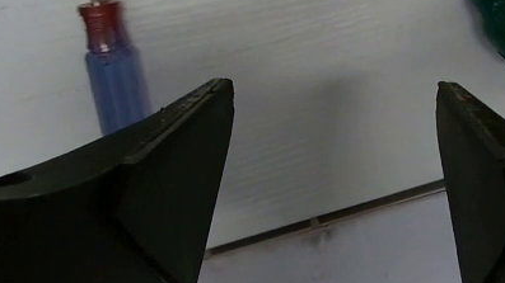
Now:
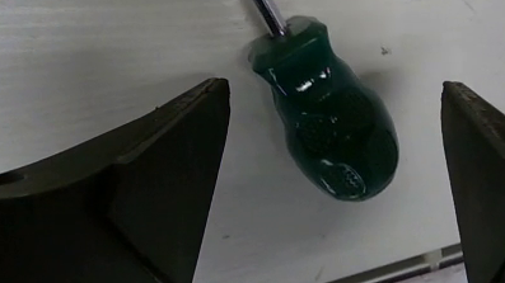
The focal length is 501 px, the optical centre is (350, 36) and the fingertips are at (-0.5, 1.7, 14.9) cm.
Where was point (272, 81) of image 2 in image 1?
out of view
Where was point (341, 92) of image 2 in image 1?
out of view
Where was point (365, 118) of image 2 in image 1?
out of view
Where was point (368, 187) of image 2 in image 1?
out of view
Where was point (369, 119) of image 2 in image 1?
out of view
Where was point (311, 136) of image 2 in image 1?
[501, 20]
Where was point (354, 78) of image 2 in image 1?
out of view
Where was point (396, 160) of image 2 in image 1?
out of view
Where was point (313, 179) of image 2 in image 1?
[503, 55]
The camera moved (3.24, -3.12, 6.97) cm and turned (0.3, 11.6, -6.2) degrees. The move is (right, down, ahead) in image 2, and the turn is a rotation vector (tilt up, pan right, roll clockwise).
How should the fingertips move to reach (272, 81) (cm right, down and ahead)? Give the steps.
Same point in image 1: out of view, so can't triangulate
Depth ~ 14.6 cm
Right of the camera = (x - centre x) * depth / focal length = (272 - 350) * 14.6 / 501 = -2.3 cm
Down from the camera = (y - centre y) * depth / focal length = (81 - 36) * 14.6 / 501 = 1.3 cm
Offset = (right, down, depth) - fingertips = (-2.3, 1.3, 14.6) - (-0.5, 1.7, 14.9) = (-1.8, -0.4, -0.3) cm
Between the fingers? yes
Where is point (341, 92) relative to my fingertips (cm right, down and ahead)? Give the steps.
Same point in image 1: out of view, so can't triangulate
Depth ~ 15.0 cm
Right of the camera = (x - centre x) * depth / focal length = (341 - 350) * 15.0 / 501 = -0.3 cm
Down from the camera = (y - centre y) * depth / focal length = (92 - 36) * 15.0 / 501 = 1.7 cm
Offset = (right, down, depth) - fingertips = (-0.3, 1.7, 15.0) - (-0.5, 1.7, 14.9) = (0.2, 0.0, 0.1) cm
Between the fingers? yes
